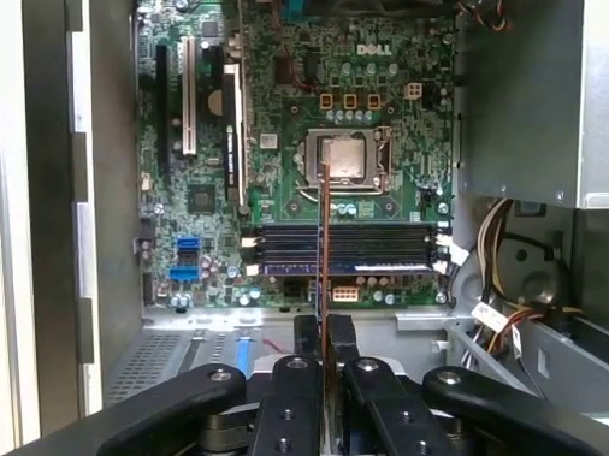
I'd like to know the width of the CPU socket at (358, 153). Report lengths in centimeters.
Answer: Looks like 4.9 cm.
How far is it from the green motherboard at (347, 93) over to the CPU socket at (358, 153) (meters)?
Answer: roughly 0.048 m
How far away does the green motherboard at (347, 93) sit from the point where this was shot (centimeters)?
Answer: The camera is 37.0 cm from the green motherboard at (347, 93).
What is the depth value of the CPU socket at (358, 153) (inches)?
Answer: That's 14.5 in.
